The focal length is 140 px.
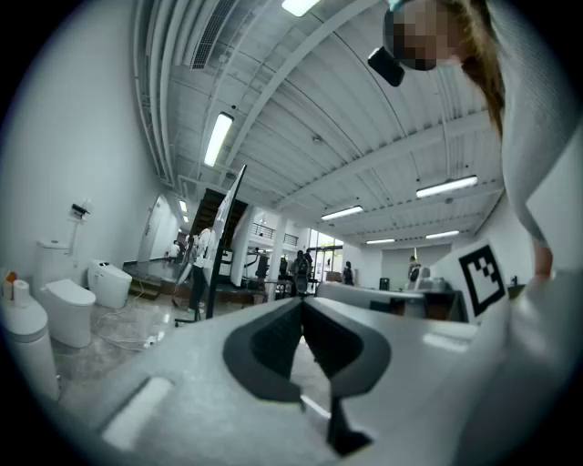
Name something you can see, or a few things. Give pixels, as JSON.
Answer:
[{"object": "whiteboard", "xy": [229, 205]}]

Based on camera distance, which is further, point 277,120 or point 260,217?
point 260,217

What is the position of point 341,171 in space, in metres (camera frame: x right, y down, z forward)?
(0.772, -0.999, 2.166)

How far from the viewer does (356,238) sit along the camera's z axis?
176.13 inches

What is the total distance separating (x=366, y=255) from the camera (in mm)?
4854

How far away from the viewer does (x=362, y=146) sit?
167.7 cm

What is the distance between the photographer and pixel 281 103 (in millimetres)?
1258

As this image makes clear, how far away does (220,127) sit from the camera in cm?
130.7

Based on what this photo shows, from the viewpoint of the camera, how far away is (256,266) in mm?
3636

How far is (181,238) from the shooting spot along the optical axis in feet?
12.748

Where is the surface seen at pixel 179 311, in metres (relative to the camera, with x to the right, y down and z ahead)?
(-1.828, 1.293, 1.594)

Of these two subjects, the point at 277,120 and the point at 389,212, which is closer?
the point at 277,120

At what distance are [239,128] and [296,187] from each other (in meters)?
1.687

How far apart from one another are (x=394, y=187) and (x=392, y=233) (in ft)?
7.647

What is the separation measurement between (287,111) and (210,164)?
1480mm

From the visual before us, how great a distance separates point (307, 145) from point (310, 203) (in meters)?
1.842

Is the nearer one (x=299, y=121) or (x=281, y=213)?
(x=299, y=121)

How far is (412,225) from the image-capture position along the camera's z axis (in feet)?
12.015
